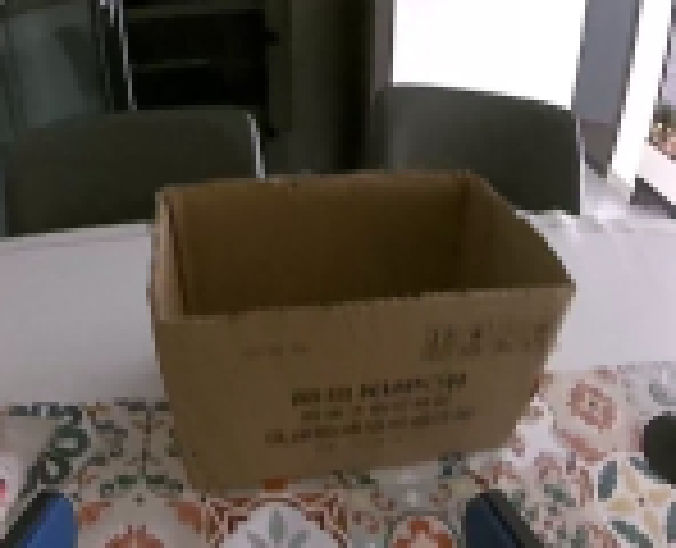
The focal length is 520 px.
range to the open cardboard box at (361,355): 27.4 cm
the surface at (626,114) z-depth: 265.6 cm
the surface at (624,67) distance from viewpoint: 260.8 cm
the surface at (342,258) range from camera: 41.3 cm
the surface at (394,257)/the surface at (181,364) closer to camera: the surface at (181,364)
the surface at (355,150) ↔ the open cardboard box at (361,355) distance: 150.6 cm
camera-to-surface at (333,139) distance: 170.0 cm
